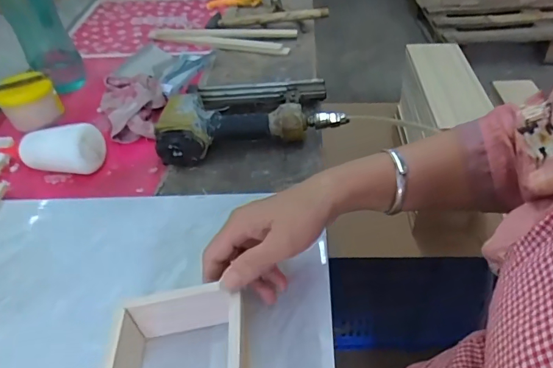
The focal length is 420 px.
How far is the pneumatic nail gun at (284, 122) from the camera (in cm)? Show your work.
Edge pixels: (158, 155), (343, 113)
Real size ≈ 27.3 cm
Size in pixels = √((343 − 158)² + (155 − 113)²) = 190 px
Depth = focal length × real size ÷ size in pixels = 420 × 27.3 ÷ 190 = 60.3 cm
